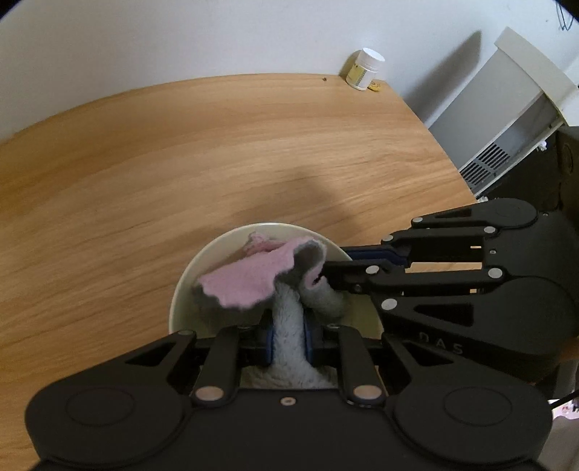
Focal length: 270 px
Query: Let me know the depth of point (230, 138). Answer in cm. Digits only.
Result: 26.1
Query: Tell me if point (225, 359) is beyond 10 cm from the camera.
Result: no
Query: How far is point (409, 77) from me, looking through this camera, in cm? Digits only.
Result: 45.9
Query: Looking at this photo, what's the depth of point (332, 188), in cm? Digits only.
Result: 27.5
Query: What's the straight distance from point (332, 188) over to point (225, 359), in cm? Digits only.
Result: 23.0
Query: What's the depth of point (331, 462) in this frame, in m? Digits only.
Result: 0.038
